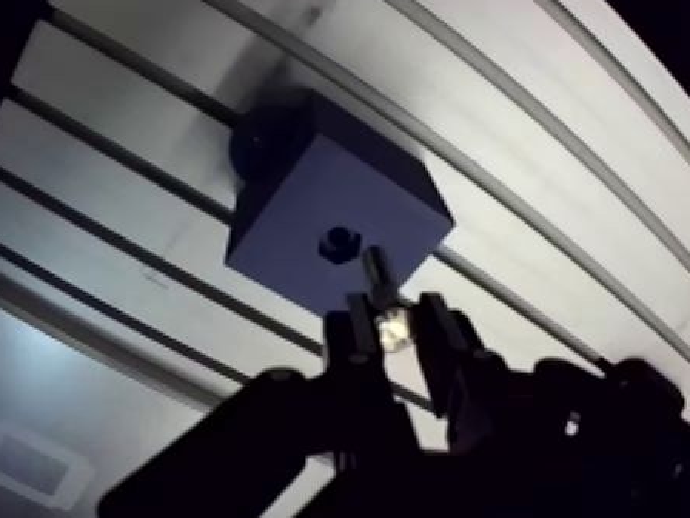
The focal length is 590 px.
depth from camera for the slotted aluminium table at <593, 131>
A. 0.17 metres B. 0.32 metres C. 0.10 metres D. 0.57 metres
B

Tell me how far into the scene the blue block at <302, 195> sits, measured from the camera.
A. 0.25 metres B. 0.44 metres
A

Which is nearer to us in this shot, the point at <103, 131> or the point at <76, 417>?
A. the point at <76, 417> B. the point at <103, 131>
B

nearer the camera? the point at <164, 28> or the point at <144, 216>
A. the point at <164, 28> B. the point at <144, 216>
A

